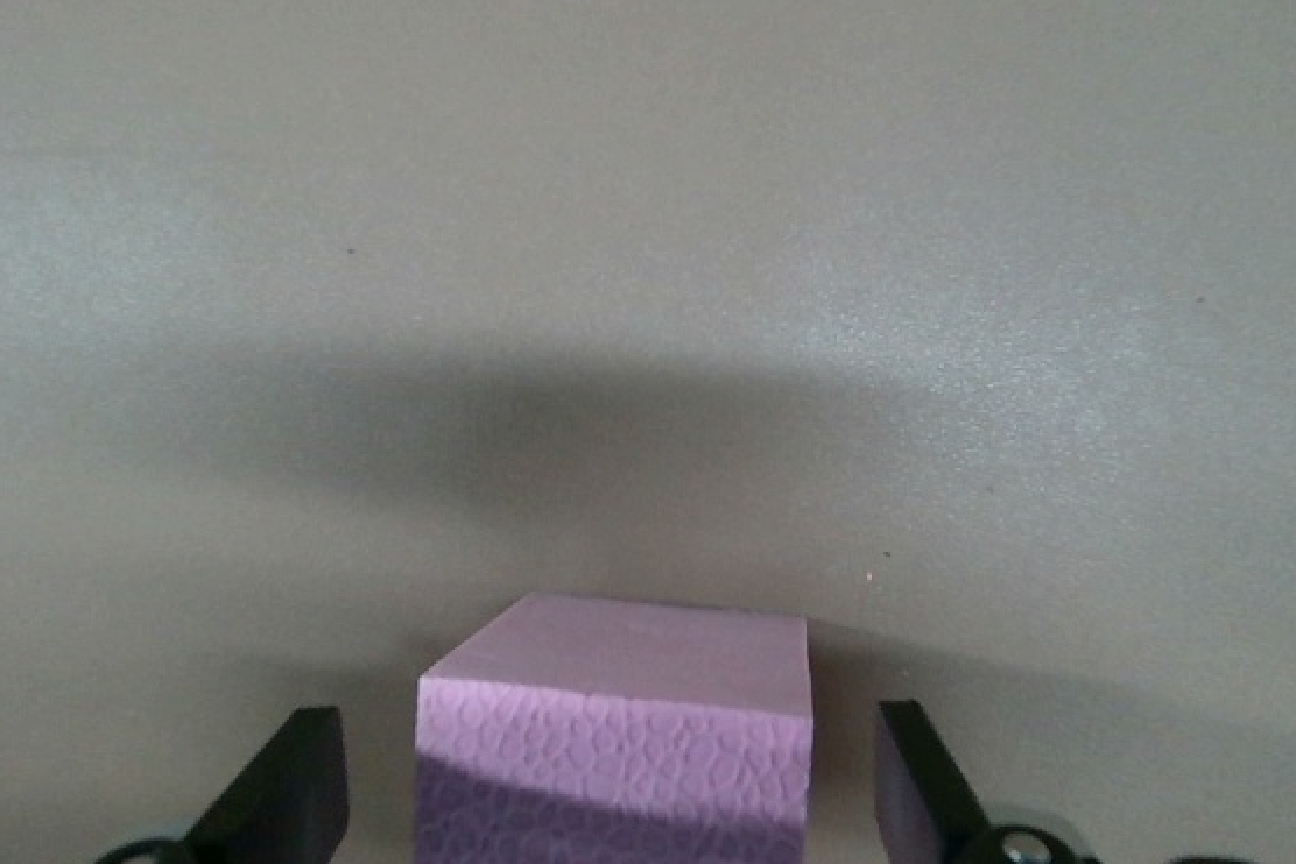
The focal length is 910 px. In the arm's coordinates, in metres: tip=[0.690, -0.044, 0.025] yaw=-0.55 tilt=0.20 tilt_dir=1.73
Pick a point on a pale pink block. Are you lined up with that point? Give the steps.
Pale pink block: pixel (614, 767)
Going straight down, the gripper lands at: (612, 715)
Gap right in the image ≈ 0.006 m
Gap up in the image ≈ 0.001 m
Image right, in the arm's axes = (cos(yaw), sin(yaw)) = (cos(-0.55), sin(-0.55)) = (0.853, -0.523)
Image up, in the arm's axes = (-sin(yaw), cos(yaw)) = (0.523, 0.853)
Move = gap right · image right + gap up · image up = 0.006 · (0.853, -0.523) + 0.001 · (0.523, 0.853) = (0.006, -0.002) m
Target = tip + move = (0.690, -0.044) + (0.006, -0.002) = (0.696, -0.046) m
Distance to move = √(0.006² + (-0.002)²) = 0.006 m
Lined up (within 0.02 m)? 0.006 < 0.02, so yes
